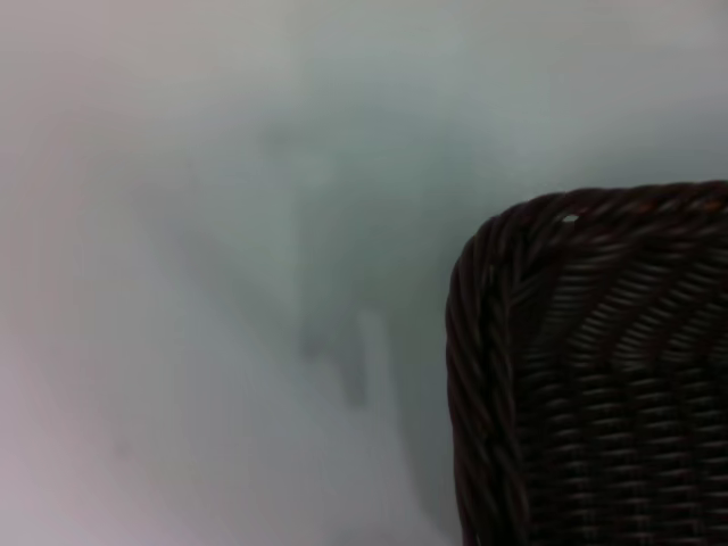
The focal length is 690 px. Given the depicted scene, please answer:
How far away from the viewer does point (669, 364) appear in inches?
10.91

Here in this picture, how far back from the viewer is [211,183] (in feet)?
0.924

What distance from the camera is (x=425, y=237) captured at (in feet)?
0.922

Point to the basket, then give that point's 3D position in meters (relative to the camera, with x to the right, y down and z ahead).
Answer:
[592, 363], at (0.093, 0.035, 0.275)

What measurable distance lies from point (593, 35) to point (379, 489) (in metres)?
0.219

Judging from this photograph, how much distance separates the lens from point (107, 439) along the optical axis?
25.1 centimetres

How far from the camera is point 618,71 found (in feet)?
1.021

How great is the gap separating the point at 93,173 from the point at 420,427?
0.163 metres

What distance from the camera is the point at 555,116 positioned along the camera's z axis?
303 mm

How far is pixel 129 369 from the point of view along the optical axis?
0.258 meters

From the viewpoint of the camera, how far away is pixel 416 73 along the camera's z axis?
0.302m

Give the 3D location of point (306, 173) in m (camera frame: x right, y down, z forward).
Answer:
(-0.021, -0.042, 0.286)

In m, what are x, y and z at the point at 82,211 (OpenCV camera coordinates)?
(-0.108, -0.026, 0.275)

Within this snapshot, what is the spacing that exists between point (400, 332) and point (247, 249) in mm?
69

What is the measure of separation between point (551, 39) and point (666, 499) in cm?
19.9
